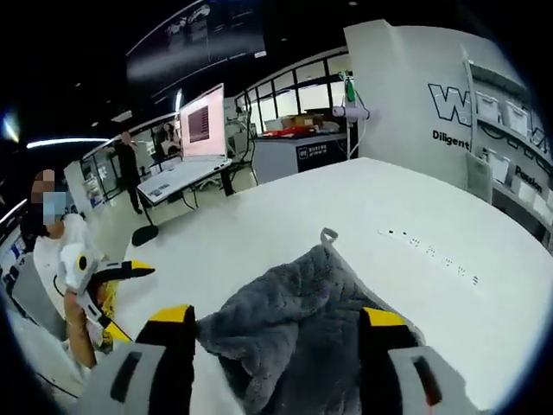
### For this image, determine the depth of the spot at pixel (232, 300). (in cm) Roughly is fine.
14 cm.

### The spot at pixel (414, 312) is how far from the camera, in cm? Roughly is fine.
18 cm.

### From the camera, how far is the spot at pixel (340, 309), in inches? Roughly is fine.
6 in.

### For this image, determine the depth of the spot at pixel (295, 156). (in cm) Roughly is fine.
202 cm.

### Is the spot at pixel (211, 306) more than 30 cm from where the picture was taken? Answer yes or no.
No.

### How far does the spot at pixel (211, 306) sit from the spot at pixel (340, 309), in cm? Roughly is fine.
19 cm.

